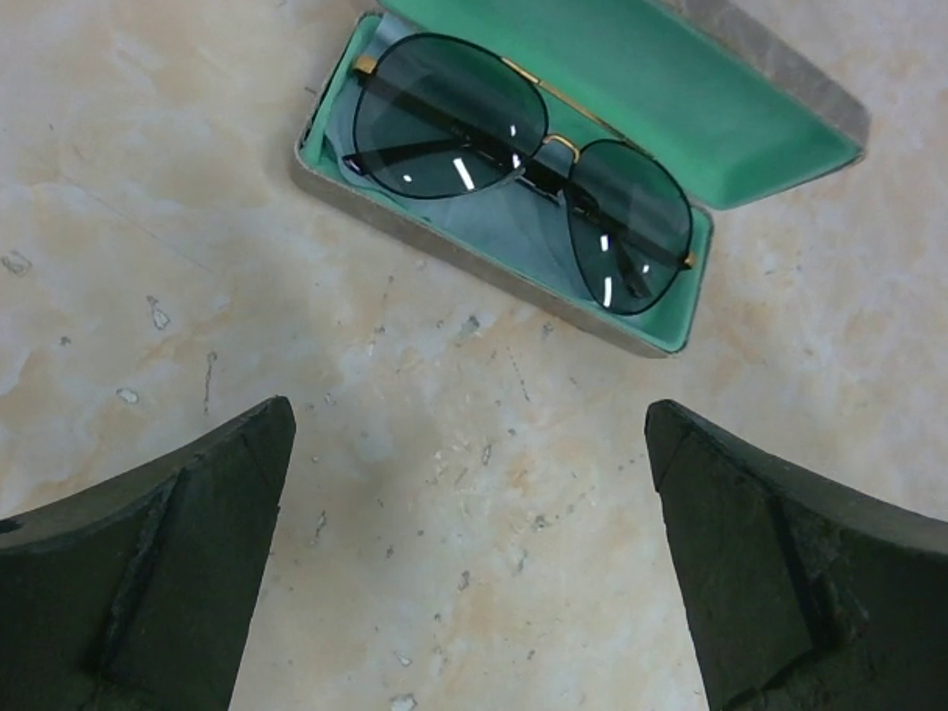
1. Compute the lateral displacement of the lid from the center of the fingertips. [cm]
Something like 5.2 cm right.
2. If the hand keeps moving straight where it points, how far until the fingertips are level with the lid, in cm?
About 10.2 cm along the axis.
